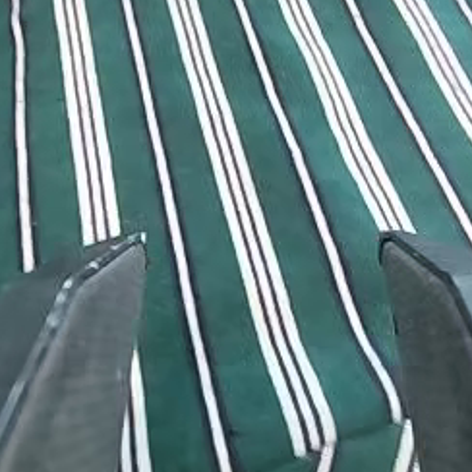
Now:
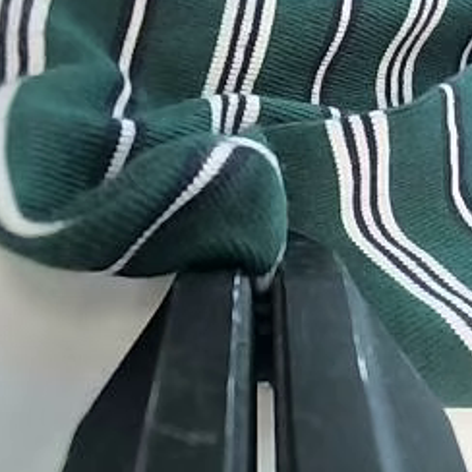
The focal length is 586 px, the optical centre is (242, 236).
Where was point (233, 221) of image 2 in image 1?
moved
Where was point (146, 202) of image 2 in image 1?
moved
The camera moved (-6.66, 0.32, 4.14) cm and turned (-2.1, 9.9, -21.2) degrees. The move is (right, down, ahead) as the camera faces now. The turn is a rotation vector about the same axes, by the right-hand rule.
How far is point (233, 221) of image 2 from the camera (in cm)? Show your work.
Same point in image 1: it moved, so can't triangulate
Depth ~ 7.6 cm
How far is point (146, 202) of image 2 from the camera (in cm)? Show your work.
Same point in image 1: it moved, so can't triangulate
Depth ~ 7.9 cm
